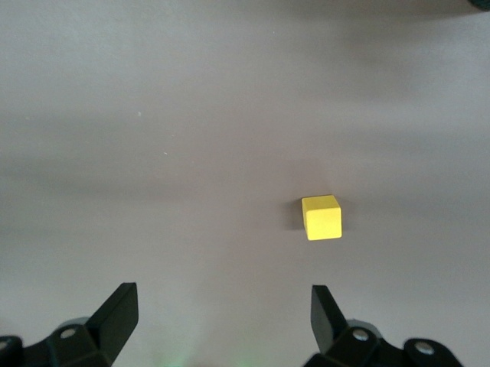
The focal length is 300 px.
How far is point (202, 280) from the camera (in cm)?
53.1
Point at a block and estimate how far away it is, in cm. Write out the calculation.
Position in the image: (322, 213)
Edges: (320, 196), (324, 238)
Span in pixels = sqrt((324 - 320)^2 + (238 - 196)^2) = 42 px
True span ≈ 6.5 cm
Depth = focal length * true span / span in pixels = 300 * 6.5 / 42 = 46.4 cm
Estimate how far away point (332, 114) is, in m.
0.417
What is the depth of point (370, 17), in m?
0.372
